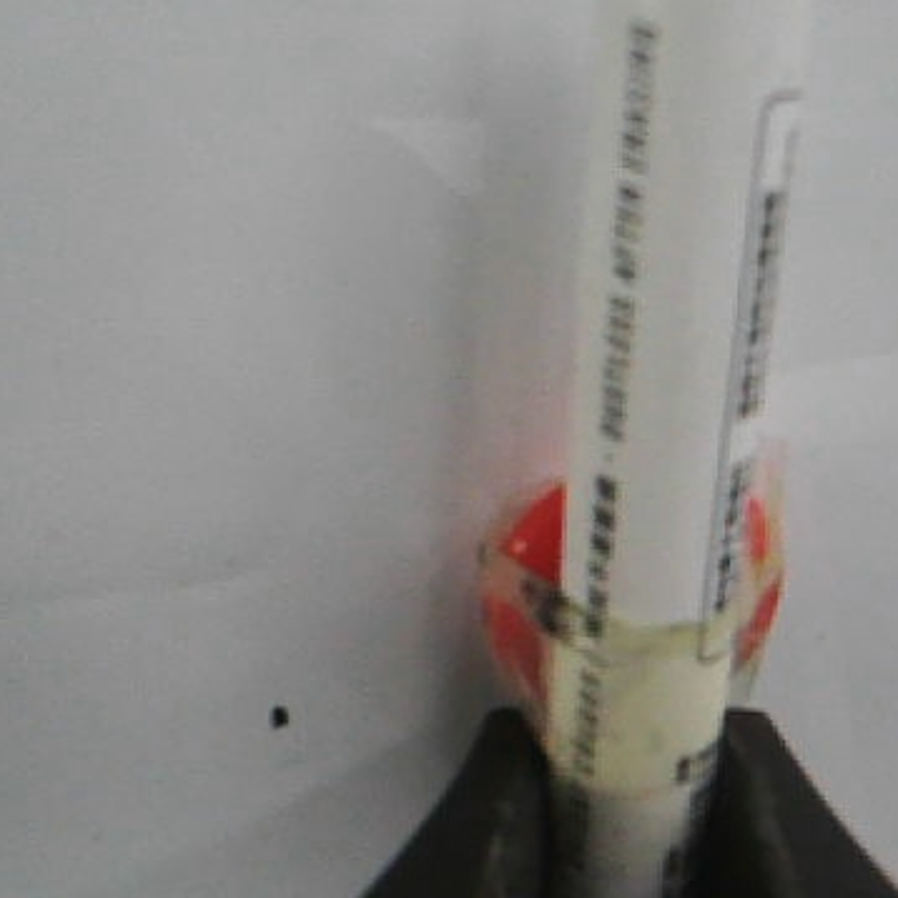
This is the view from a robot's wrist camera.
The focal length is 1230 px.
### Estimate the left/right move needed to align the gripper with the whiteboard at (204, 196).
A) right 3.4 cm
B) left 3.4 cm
B

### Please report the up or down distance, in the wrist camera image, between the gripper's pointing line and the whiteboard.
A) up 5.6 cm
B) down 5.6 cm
A

